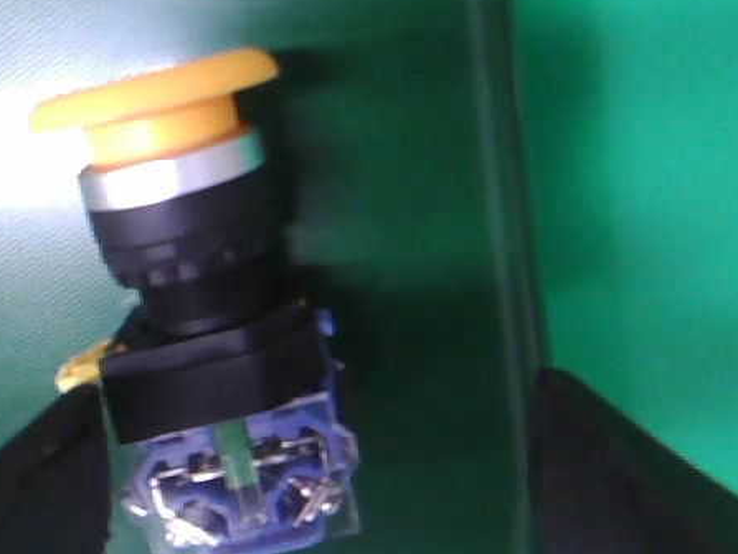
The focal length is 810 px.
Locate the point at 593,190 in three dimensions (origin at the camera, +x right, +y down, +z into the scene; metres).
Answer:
(0.059, -0.023, 0.220)

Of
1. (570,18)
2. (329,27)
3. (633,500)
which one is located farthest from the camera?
(570,18)

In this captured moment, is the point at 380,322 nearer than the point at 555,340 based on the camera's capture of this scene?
Yes

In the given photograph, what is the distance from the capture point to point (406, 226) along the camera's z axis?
14.8 centimetres

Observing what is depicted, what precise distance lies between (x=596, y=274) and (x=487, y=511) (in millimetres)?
87

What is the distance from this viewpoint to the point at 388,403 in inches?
6.07

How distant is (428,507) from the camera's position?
159mm

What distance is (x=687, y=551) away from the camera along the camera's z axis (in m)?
0.078

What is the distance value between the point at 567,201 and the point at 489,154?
0.079 m

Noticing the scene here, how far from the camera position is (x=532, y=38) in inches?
8.29

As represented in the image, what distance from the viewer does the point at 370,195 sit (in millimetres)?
146

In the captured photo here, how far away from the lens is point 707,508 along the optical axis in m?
0.083

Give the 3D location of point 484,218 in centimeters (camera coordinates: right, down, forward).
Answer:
(2.1, -1.1, 14.9)

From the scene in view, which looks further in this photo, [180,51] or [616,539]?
[180,51]

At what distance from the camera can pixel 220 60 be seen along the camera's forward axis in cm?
10.9

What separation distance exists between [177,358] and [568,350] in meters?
0.139

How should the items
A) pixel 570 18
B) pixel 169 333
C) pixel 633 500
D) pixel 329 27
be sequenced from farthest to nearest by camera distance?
pixel 570 18
pixel 329 27
pixel 169 333
pixel 633 500

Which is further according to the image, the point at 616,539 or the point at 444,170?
the point at 444,170

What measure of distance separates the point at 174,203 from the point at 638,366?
0.160 metres

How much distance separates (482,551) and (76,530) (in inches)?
3.42

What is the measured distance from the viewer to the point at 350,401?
5.89 inches

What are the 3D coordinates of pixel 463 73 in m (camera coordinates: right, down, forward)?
(0.017, -0.036, 0.143)
